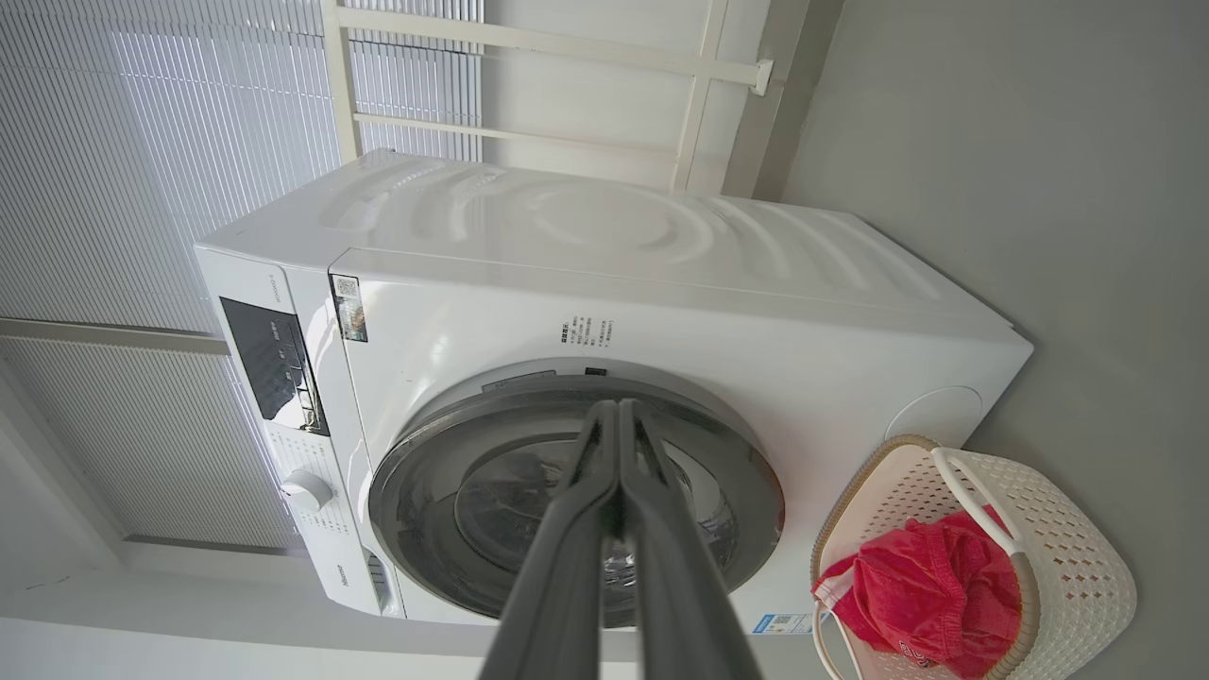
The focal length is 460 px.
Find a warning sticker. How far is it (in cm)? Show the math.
Position in the image: (586, 331)
Endpoints: (561, 329), (612, 334)
Span in the image = sqrt((612 - 561)^2 + (334 - 329)^2) = 51 px
Physical span: about 4.7 cm
Distance = focal length * physical span / span in the image = 460 * 4.7 / 51 = 42.4 cm
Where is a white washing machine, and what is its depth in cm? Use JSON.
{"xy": [455, 298], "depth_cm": 39.5}
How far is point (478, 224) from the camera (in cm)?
48.6
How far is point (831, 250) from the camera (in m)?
0.547
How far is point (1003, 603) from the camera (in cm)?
35.9
